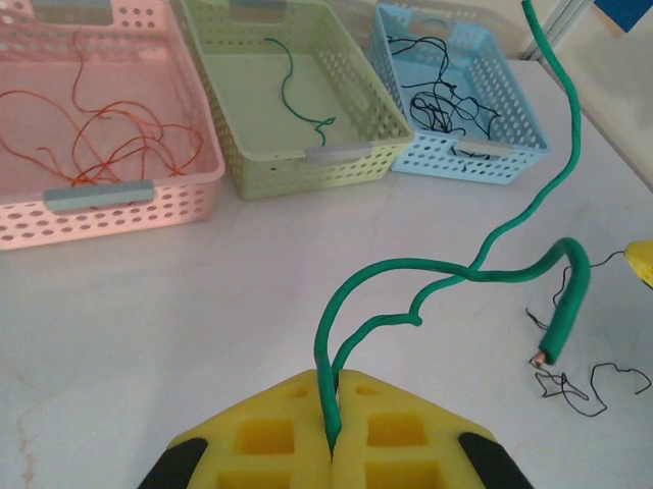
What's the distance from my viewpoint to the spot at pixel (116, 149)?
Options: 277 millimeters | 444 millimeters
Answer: 444 millimeters
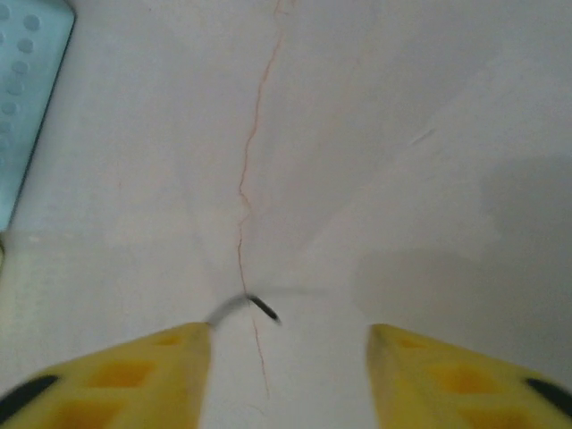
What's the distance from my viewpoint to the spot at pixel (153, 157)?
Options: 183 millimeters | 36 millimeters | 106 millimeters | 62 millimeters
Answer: 183 millimeters
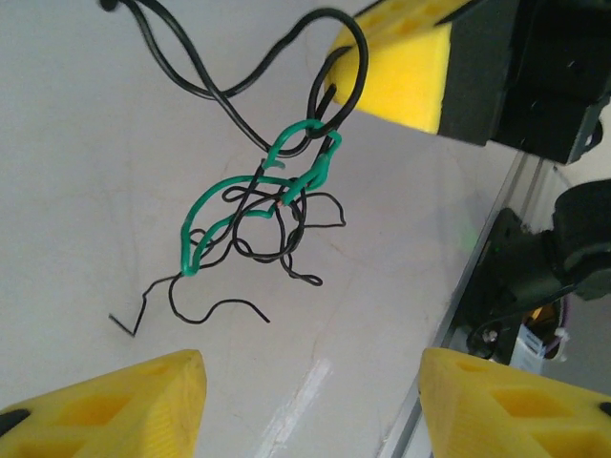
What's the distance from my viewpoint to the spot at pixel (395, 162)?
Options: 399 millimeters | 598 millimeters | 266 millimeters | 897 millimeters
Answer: 399 millimeters
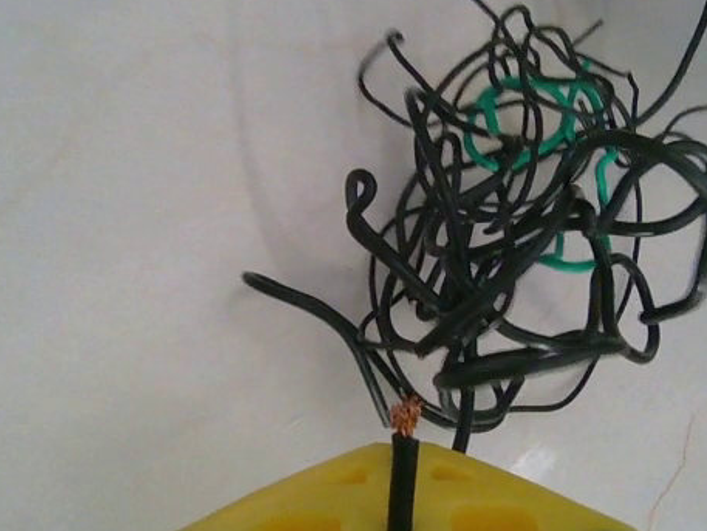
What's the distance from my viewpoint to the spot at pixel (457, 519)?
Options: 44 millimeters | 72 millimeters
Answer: 72 millimeters
